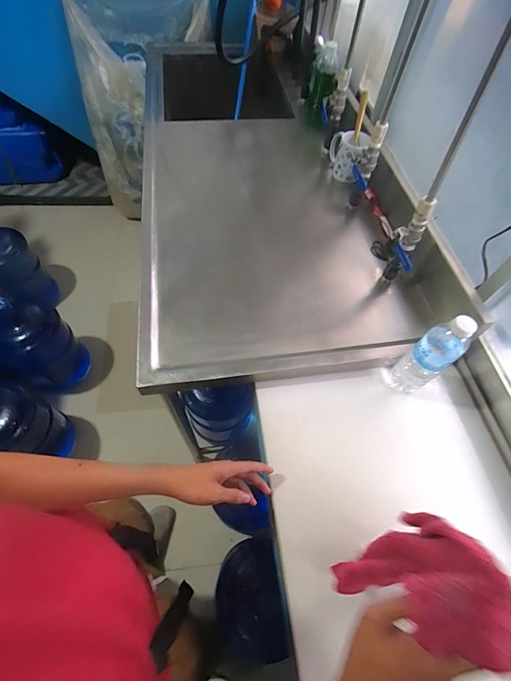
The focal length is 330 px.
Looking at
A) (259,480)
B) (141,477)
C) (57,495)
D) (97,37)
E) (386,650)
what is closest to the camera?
(386,650)

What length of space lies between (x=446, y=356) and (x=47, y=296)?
1.798 meters

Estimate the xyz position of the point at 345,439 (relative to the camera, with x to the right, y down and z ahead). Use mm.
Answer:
(170, 186, 622)

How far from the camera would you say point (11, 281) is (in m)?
1.424

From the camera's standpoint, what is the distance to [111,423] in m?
1.502

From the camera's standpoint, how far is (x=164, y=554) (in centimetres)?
122.6

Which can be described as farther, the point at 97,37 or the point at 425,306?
the point at 97,37

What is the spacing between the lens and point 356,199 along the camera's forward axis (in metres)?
0.875

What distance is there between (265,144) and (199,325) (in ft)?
2.408

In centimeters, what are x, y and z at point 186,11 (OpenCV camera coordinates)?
(-30.9, -147.1, 147.6)

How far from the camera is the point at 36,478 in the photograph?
0.391m

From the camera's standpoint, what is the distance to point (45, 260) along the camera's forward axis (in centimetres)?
187.7

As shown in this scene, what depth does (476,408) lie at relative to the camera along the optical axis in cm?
66.0

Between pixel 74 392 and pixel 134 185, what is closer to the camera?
pixel 74 392

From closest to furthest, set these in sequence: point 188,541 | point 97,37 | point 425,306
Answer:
point 425,306 → point 188,541 → point 97,37

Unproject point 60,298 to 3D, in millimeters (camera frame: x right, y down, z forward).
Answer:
(-1021, -222, 1732)

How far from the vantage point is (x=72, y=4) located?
4.356ft

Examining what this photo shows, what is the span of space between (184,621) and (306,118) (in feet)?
4.653

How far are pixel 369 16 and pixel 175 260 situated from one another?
1095mm

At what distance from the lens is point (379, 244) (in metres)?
0.814

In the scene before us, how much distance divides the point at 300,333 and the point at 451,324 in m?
0.270

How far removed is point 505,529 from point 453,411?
8.03 inches

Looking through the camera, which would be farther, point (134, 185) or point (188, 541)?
point (134, 185)
